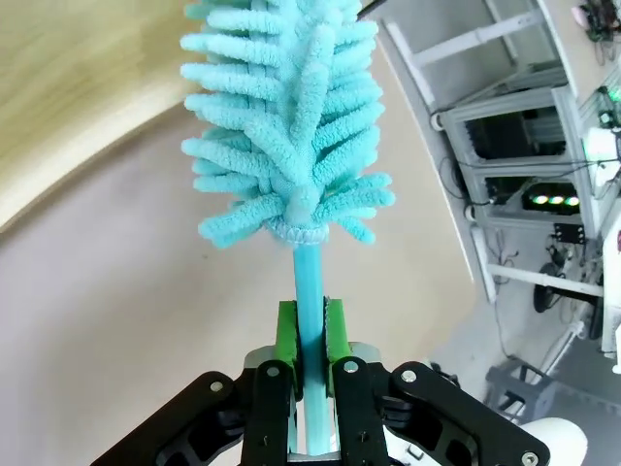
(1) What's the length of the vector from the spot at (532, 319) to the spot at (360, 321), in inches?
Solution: 91.4 in
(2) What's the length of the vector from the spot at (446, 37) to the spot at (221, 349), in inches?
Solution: 69.7 in
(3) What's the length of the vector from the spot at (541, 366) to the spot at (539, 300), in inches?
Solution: 30.3 in
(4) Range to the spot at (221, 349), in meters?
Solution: 0.341 m
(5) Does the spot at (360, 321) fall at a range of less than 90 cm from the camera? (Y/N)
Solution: Y
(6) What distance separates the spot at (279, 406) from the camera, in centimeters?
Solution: 8.8 cm
